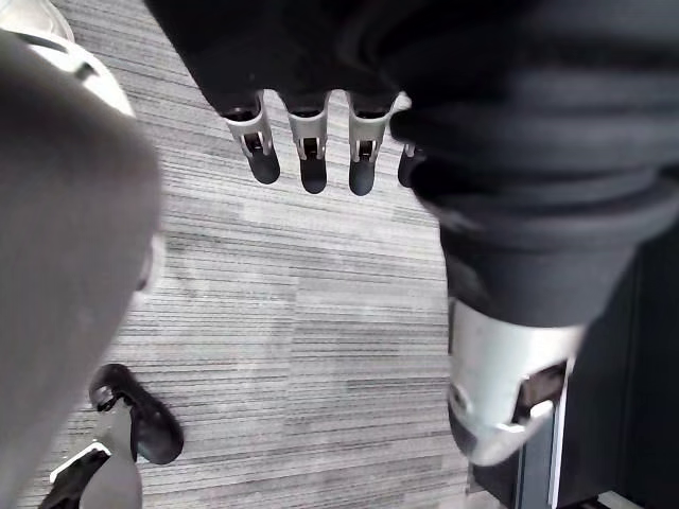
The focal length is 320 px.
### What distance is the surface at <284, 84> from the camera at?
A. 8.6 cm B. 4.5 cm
A

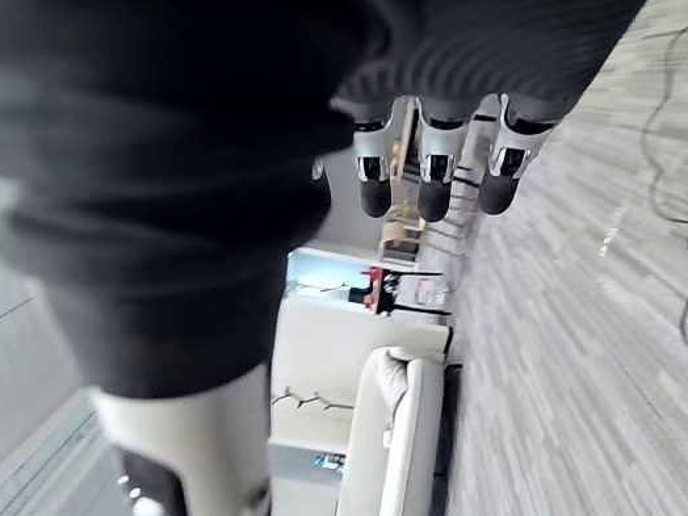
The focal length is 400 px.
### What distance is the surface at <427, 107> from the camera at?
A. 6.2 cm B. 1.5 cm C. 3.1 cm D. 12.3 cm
D

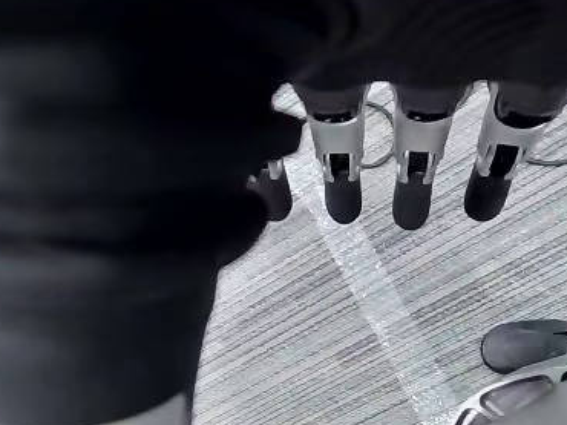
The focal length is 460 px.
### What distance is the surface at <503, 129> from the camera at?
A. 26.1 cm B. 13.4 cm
B

